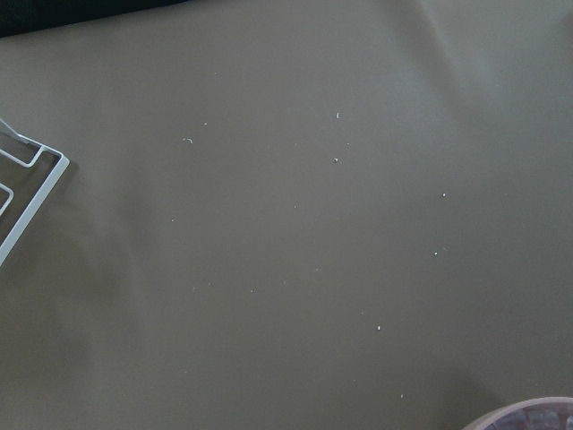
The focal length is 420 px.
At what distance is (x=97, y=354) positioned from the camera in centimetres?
37.2

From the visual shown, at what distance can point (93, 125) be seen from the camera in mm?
449

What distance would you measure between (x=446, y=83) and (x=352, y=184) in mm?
172

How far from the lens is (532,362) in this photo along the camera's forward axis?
378mm

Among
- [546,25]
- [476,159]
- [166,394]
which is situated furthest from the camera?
[546,25]

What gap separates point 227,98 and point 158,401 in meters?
0.314

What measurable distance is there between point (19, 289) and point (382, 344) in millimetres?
342

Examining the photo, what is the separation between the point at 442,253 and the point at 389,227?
0.057 meters

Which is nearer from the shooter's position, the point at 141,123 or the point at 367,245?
the point at 367,245

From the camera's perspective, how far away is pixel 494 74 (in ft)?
1.591

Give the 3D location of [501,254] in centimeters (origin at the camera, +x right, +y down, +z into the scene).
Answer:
(21.3, 3.7, 41.2)

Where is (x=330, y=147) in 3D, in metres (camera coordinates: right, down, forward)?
(0.047, -0.075, 0.448)

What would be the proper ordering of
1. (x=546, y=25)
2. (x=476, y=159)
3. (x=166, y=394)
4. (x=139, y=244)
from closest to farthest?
(x=166, y=394) → (x=139, y=244) → (x=476, y=159) → (x=546, y=25)

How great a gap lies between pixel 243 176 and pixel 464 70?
0.943 feet

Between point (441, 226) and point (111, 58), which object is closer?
point (441, 226)

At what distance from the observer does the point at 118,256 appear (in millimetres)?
402

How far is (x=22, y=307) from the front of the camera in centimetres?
38.4

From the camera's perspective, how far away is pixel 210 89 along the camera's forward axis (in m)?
0.468

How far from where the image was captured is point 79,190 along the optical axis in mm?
424

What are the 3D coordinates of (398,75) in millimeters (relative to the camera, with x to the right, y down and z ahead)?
(129, -164, 481)

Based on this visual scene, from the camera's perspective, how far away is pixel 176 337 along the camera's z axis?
378mm

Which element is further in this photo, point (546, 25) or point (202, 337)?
point (546, 25)

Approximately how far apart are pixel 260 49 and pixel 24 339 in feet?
1.272
